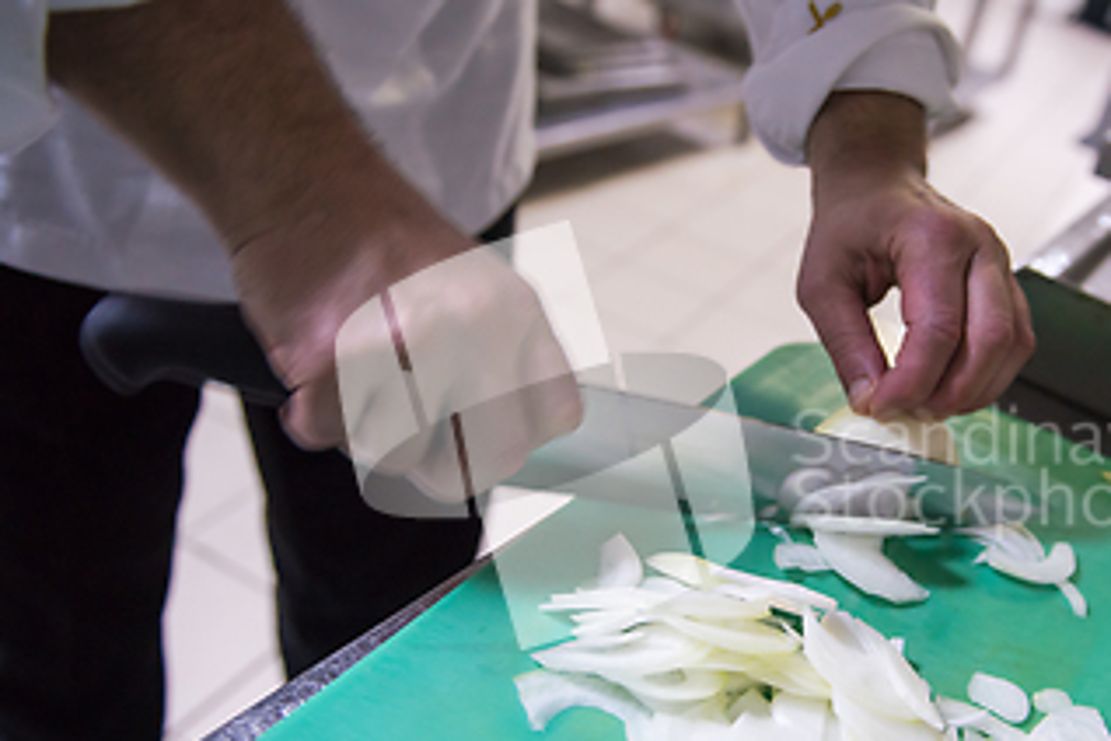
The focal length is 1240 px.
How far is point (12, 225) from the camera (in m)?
0.411
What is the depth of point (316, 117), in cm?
30.5
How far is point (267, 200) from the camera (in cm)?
30.3
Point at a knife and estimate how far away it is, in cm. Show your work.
Position in the image: (592, 449)
Endpoints: (82, 337), (1032, 512)
Apparent size = √((1032 - 82)² + (512 - 337)²) = 966 px
True size ≈ 33.3 cm
Distance from the camera = focal length · true size / apparent size = 1240 · 33.3 / 966 = 42.7 cm
